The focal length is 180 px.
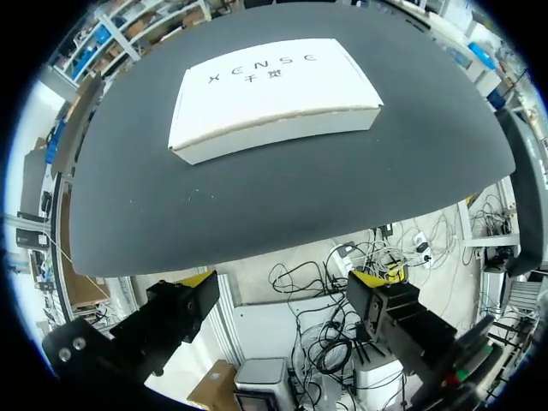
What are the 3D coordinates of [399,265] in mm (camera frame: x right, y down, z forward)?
(605, 274, 761)

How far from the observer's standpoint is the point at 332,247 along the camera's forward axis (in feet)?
2.778

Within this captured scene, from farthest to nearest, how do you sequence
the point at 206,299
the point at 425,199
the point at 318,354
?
1. the point at 318,354
2. the point at 425,199
3. the point at 206,299

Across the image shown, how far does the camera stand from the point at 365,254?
32.04 inches

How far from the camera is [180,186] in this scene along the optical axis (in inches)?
6.91

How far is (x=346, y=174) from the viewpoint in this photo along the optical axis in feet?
0.525

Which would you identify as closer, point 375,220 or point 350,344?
point 375,220

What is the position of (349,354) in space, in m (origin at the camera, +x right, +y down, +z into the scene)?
(0.343, 0.726, 0.652)

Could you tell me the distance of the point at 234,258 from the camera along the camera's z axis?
15.7cm

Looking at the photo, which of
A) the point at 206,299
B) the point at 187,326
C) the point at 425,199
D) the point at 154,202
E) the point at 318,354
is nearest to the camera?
the point at 187,326

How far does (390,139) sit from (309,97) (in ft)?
0.336

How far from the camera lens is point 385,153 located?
0.159 meters

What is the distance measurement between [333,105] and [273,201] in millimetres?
100

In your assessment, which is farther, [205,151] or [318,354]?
[318,354]

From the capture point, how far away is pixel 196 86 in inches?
5.78

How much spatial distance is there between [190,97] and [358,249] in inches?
34.75

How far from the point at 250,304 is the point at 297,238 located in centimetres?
82.8

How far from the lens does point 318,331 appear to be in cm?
70.5

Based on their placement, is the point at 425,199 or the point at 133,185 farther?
the point at 133,185

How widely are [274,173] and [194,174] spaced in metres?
0.088

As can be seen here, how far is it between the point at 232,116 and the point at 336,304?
84.0cm

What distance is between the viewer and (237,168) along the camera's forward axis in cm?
17.1

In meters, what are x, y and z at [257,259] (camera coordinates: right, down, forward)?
(-0.124, 0.236, 0.878)
